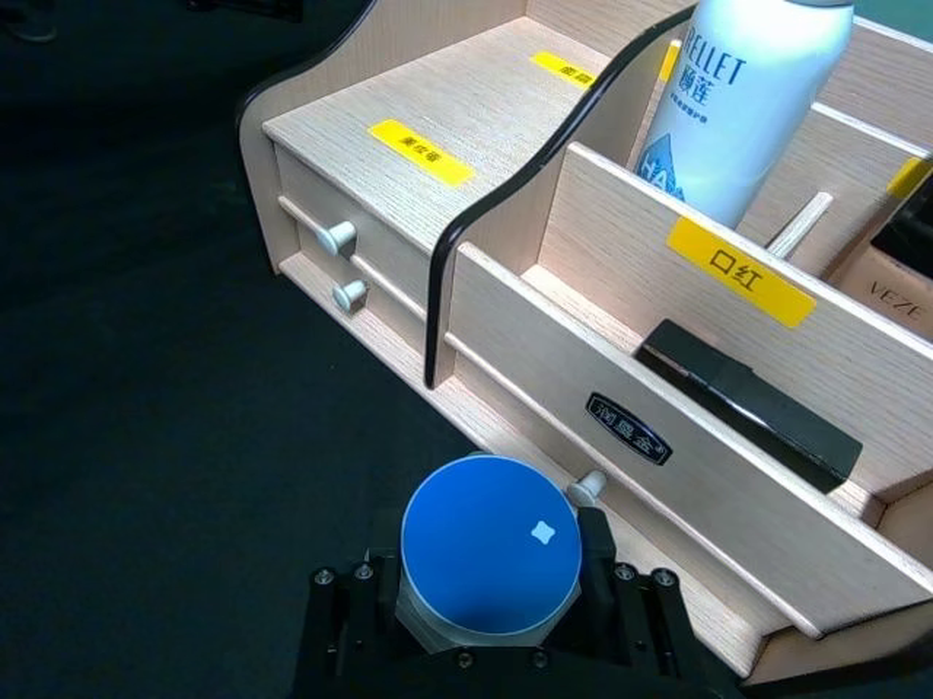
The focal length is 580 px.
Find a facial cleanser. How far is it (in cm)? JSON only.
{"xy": [742, 102], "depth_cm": 16.8}
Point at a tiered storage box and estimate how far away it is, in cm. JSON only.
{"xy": [481, 88], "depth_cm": 26.7}
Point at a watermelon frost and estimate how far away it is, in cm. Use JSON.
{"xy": [492, 546], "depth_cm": 15.8}
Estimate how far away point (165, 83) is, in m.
0.40
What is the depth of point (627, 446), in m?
0.18
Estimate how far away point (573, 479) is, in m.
0.23
